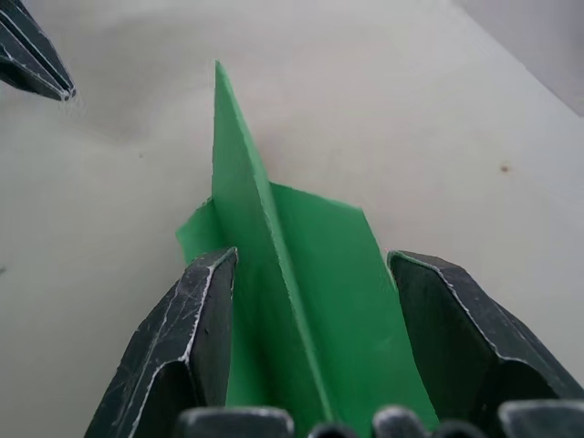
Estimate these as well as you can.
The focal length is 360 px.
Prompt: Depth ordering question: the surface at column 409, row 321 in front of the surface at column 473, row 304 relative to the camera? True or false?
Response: False

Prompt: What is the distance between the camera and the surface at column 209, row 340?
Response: 6.7 centimetres

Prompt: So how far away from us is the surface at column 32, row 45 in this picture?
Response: 12.6 centimetres

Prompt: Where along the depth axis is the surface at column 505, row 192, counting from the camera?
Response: 16.8 centimetres

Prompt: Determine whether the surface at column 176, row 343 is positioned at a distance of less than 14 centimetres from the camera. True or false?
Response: True

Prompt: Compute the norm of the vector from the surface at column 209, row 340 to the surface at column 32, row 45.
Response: 12.9 centimetres

